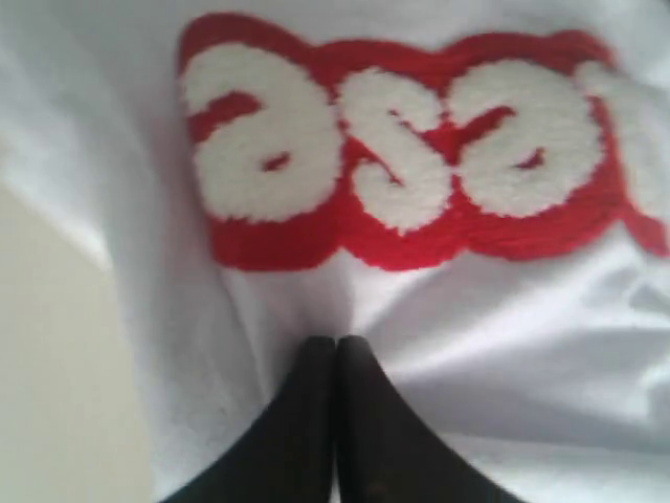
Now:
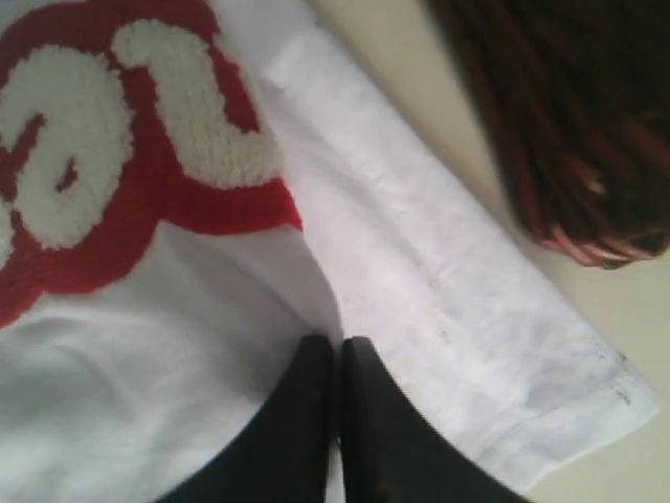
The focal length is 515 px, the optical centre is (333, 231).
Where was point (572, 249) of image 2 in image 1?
out of view
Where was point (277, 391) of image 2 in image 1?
on the gripper
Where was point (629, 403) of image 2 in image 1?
out of view
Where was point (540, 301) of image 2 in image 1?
out of view
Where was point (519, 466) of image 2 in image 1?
out of view
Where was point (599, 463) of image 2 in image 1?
out of view
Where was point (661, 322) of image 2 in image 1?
out of view
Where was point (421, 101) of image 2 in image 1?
out of view
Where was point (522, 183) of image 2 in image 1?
out of view
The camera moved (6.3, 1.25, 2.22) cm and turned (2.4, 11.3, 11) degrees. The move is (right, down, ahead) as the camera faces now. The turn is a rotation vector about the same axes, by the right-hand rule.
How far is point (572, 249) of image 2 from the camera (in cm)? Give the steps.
Same point in image 1: out of view, so can't triangulate
Estimated depth ≈ 18.7 cm
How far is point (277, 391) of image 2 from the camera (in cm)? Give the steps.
Same point in image 1: it moves with the camera, so can't triangulate
Estimated depth ≈ 9.0 cm
